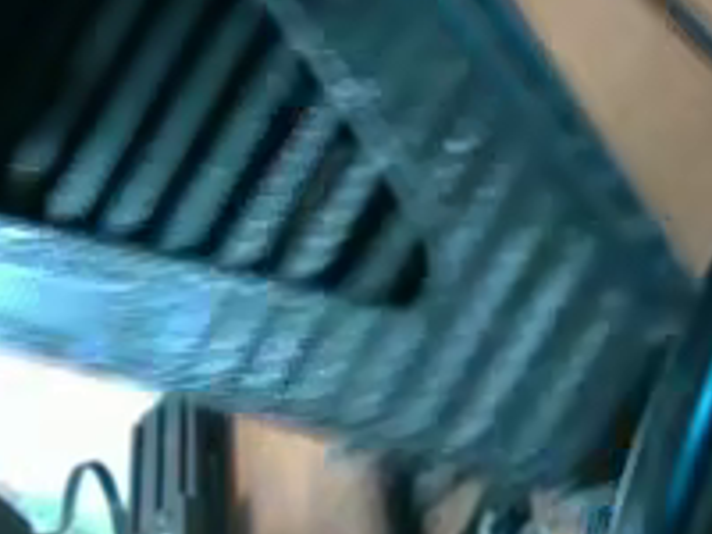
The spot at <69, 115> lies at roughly 3 inches from the camera.
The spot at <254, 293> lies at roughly 3 inches from the camera.
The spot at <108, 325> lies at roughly 3 inches from the camera.
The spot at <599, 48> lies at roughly 22 inches from the camera.
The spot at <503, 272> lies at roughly 3 inches from the camera.
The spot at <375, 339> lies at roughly 3 inches from the camera.
